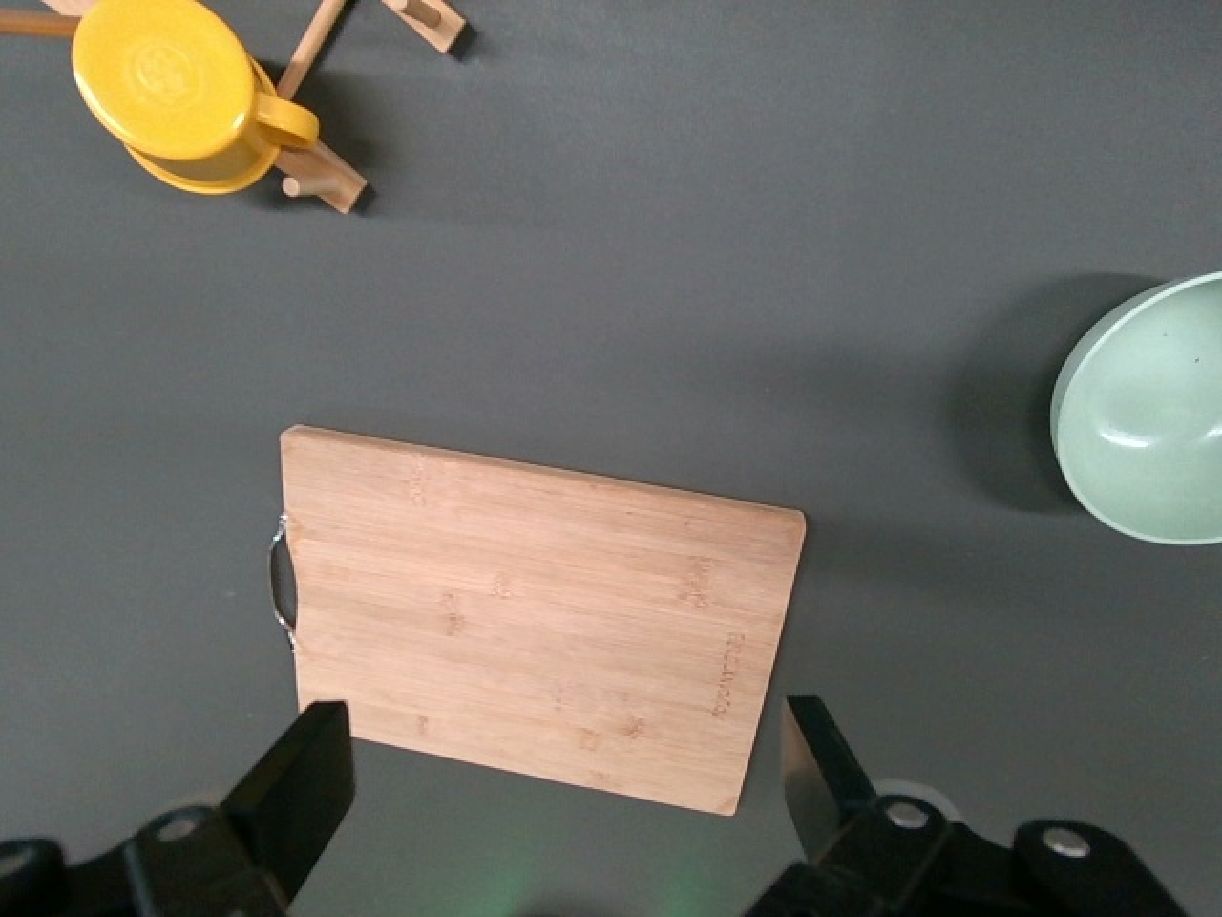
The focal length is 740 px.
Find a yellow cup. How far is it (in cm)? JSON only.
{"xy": [167, 77], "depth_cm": 30.7}
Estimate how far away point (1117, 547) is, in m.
0.425
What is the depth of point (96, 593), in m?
0.552
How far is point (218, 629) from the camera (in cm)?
54.7
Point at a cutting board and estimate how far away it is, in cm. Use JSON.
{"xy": [527, 619], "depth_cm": 48.6}
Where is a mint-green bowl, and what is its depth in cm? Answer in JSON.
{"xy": [1138, 383], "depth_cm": 38.3}
